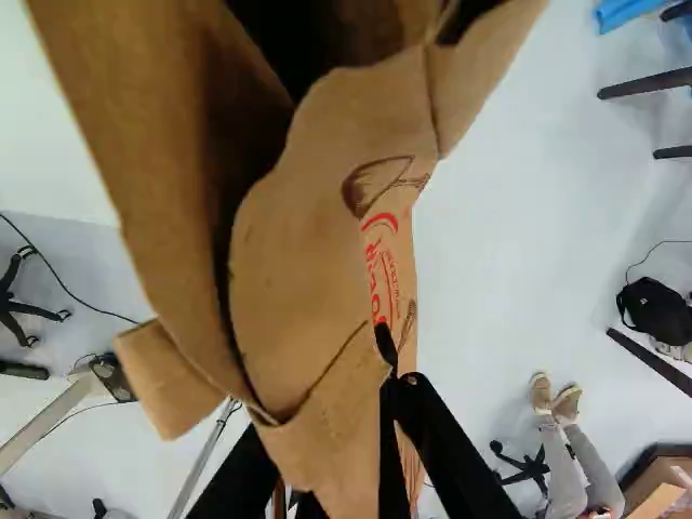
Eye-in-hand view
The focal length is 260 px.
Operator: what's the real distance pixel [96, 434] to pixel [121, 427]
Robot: 244 millimetres
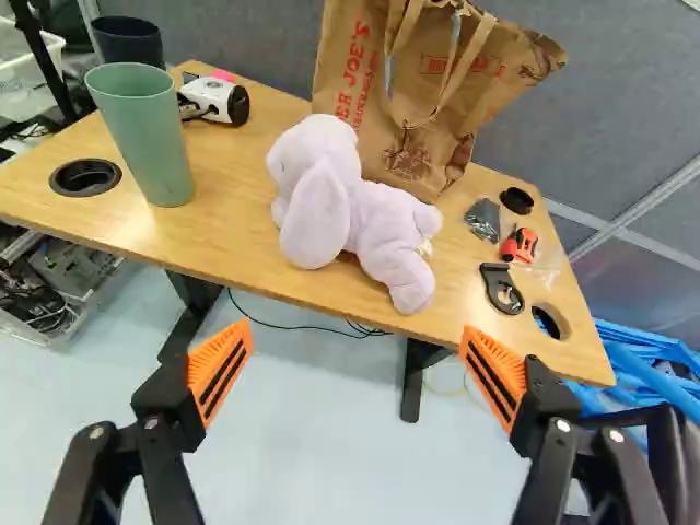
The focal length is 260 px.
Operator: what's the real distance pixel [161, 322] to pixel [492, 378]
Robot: 1053 millimetres
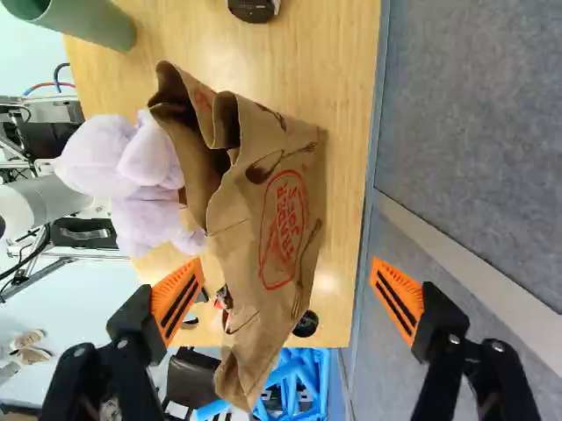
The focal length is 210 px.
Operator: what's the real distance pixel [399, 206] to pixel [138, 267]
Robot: 629 millimetres
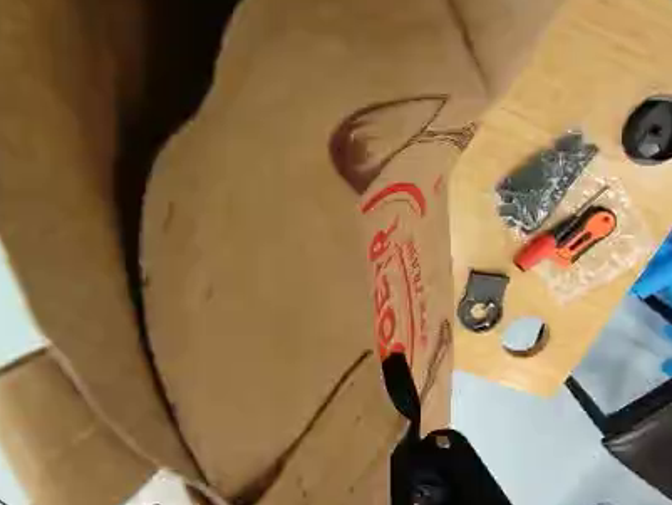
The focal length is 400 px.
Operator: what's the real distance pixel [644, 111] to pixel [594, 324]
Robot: 317 millimetres
